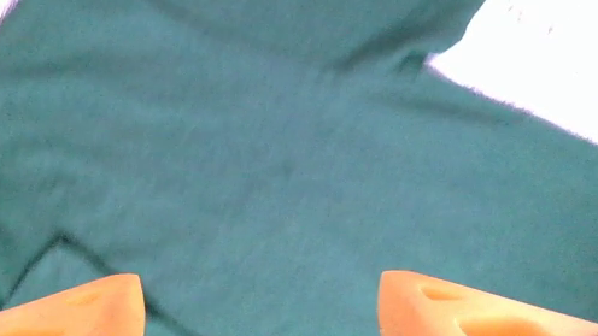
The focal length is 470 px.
Query: How far must the end effector move forward until its tips are level with the t-shirt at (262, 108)? Reply in plain English.
Result: 196 millimetres forward.
Query: If the jaws kept going straight ahead, would they pass within 22 millimetres of the t-shirt?
Result: No
